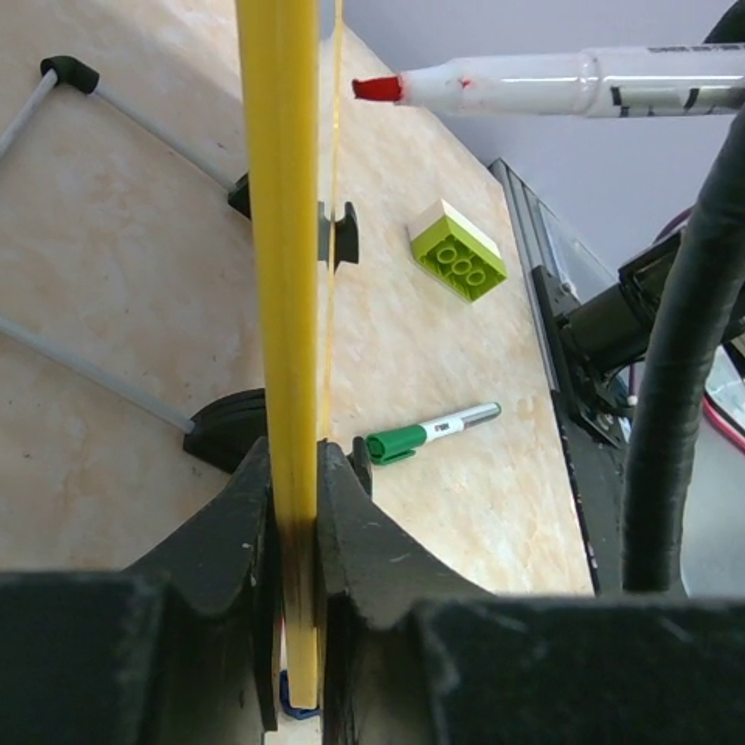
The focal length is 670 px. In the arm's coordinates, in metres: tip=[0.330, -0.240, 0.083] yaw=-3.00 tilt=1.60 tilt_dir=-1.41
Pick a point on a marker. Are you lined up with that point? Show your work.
Marker: pixel (638, 81)
Going straight down, the gripper lands at: (137, 576)
Error right in the image ≈ -0.007 m (measured in the arm's xy plane; from this camera angle, the point appears right of the landing spot)
Error up in the image ≈ 0.014 m
Image right, in the arm's axes = (cos(yaw), sin(yaw)) = (cos(-3.00), sin(-3.00)) = (-0.990, -0.141)
Image up, in the arm's axes = (-sin(yaw), cos(yaw)) = (0.141, -0.990)
Move = error right × image right + error up × image up = -0.007 × (-0.990, -0.141) + 0.014 × (0.141, -0.990) = (0.009, -0.013) m
Target = tip + move = (0.330, -0.240) + (0.009, -0.013) = (0.339, -0.253) m
Length of the move = √(0.009² + (-0.013)²) = 0.016 m
Lined up (within 0.02 m)? 0.016 < 0.02, so yes
